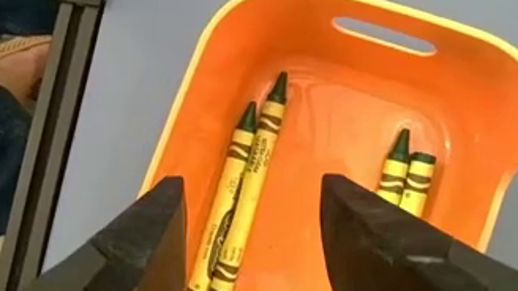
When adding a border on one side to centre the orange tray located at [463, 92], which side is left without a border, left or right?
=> left
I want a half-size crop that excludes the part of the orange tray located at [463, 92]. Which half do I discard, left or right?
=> right
